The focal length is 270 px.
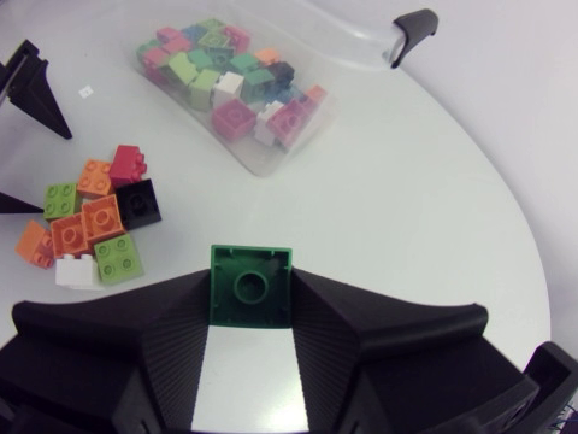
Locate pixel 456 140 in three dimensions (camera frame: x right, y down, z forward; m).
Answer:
(0.299, -0.127, 0.403)

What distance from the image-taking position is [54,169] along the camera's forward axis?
0.626 feet

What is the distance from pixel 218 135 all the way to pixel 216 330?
0.572 feet

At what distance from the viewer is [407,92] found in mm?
404

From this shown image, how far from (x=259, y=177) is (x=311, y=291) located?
19.2 centimetres

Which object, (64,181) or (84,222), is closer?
(84,222)

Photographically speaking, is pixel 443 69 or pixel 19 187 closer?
pixel 19 187

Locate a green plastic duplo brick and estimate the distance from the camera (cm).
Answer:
[249,280], 9.8 cm

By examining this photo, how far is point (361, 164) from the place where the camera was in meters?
0.303

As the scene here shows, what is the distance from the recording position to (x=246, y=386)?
0.611 feet

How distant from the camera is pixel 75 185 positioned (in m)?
0.178

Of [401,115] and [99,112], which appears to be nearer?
[99,112]

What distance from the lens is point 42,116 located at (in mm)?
151

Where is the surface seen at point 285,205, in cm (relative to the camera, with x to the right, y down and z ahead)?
(-0.3, -1.1, 25.3)

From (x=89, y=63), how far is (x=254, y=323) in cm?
36.9

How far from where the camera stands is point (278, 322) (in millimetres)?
99

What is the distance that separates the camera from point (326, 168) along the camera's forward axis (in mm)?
284

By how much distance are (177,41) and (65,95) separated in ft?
0.600
